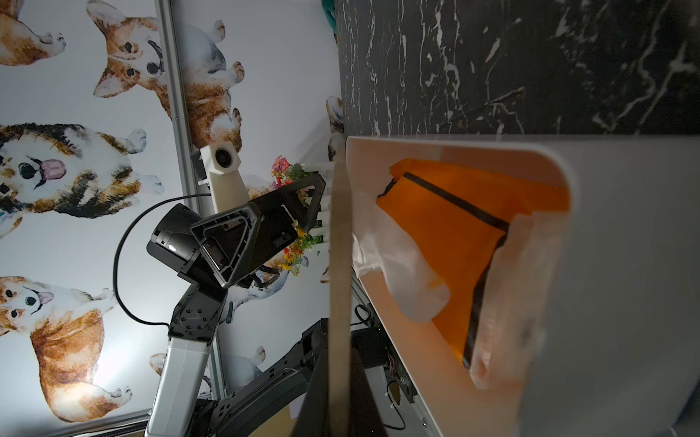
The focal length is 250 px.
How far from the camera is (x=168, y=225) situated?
322 mm

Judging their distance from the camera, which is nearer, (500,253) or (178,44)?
(500,253)

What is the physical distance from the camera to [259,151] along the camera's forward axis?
0.675 metres

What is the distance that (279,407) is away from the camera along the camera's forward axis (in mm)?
421

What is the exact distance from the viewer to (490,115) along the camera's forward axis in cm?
18.7

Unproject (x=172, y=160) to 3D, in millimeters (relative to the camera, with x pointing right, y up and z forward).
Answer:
(-437, 149, 639)

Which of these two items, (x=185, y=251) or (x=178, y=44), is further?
(x=178, y=44)

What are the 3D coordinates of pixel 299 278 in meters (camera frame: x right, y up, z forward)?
(-0.122, -0.160, 0.737)

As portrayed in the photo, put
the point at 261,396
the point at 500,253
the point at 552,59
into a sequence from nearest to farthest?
the point at 500,253
the point at 552,59
the point at 261,396

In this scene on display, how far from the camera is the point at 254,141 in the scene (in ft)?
2.198

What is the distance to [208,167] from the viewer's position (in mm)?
286

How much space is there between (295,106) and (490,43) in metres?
0.581

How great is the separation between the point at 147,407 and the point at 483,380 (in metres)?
0.940

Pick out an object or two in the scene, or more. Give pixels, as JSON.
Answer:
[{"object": "orange tissue pack", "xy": [454, 227]}]

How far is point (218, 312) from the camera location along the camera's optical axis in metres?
0.356

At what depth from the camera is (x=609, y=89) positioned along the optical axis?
11.7 cm

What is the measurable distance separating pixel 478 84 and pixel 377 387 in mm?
545

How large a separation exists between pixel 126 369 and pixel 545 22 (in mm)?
1010
